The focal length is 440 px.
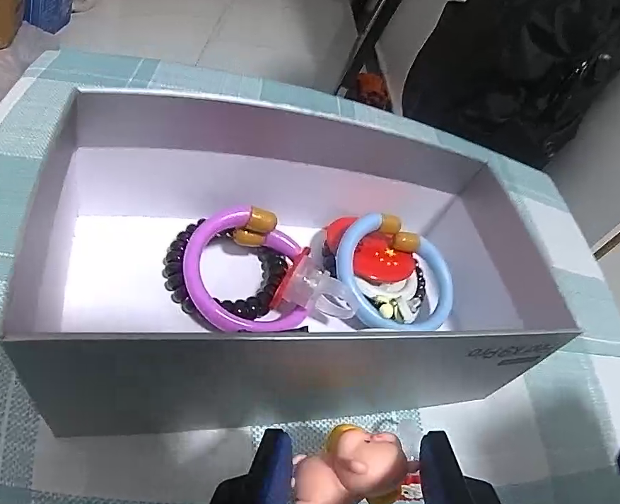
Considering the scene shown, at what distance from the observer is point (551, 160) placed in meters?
0.54

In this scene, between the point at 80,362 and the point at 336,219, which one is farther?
the point at 336,219

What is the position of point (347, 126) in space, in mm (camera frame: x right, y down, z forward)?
(14, -51, 170)

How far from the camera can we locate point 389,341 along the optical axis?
0.10 m

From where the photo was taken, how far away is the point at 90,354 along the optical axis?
8.2 cm

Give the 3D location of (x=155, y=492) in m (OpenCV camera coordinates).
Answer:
(-0.050, 0.072, 0.115)

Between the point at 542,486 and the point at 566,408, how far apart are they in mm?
55

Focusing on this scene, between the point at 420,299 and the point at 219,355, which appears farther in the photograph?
the point at 420,299

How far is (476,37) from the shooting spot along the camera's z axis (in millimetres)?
485

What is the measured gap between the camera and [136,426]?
0.12 m

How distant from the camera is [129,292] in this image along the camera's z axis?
156mm

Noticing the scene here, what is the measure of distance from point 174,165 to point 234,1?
1677 millimetres

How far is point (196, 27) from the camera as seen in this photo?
4.141ft

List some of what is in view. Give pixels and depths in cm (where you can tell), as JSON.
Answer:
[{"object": "black bag", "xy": [538, 40], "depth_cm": 41.0}, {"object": "silver box", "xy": [255, 379], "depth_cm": 10.7}, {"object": "purple ring", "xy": [241, 273]}, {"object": "pink pig charm", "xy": [347, 471], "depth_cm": 10.4}, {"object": "light blue ring", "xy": [396, 273]}]

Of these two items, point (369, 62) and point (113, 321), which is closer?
point (113, 321)

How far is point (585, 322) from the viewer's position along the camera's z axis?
0.25 m

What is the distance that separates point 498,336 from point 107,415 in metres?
0.12

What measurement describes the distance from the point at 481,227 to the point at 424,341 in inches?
4.15
